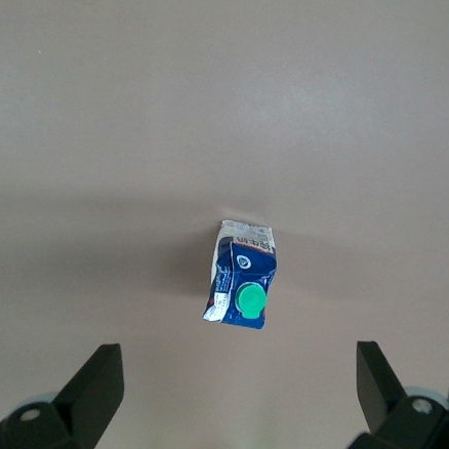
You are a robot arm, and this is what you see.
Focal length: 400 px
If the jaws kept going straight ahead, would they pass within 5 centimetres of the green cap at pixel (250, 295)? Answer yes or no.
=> No
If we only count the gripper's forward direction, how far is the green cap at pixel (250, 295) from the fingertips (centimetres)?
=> 24.4 centimetres
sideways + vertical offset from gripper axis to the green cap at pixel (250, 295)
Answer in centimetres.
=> 0.3 centimetres to the left, 6.4 centimetres down
